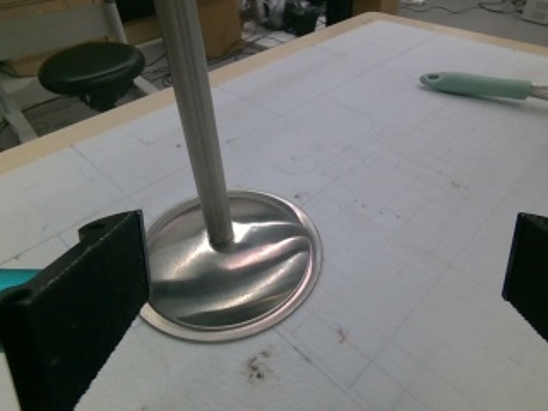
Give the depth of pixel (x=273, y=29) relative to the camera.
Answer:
The depth is 241.6 cm.
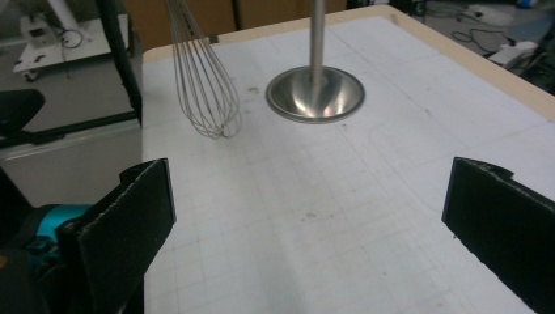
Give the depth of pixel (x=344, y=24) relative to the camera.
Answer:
The depth is 60.0 cm.
